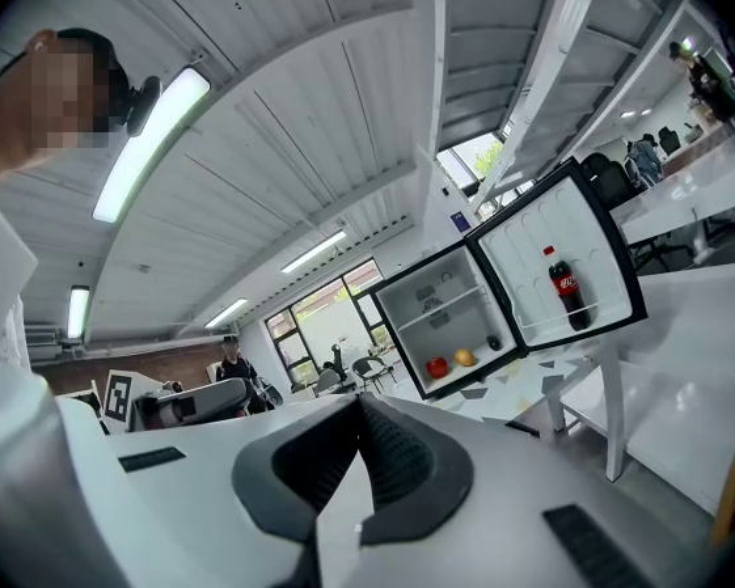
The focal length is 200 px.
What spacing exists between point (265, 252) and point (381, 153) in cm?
219.4

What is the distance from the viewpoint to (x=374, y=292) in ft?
2.38

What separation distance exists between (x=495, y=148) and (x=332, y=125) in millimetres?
4851

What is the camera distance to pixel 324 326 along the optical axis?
4.38 metres

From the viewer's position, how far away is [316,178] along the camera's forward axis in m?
2.12

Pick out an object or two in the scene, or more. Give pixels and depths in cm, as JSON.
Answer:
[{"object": "fridge", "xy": [392, 331], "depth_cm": 70.2}]

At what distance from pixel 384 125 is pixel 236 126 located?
149.0cm

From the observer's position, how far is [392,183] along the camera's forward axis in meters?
2.59

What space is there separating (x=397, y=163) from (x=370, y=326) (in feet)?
10.16

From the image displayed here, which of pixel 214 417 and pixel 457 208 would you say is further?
pixel 457 208

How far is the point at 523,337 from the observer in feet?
1.74

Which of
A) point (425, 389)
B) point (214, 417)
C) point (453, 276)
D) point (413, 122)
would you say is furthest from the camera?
point (413, 122)

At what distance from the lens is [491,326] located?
29.21 inches

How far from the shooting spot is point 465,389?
62.6cm

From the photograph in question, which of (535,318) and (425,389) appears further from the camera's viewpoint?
(425,389)

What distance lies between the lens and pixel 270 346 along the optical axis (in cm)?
439.8

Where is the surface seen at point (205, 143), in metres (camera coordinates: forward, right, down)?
(1.058, -1.271, -1.199)

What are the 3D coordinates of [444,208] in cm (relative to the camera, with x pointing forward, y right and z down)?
(424.4, 179.9, -197.0)
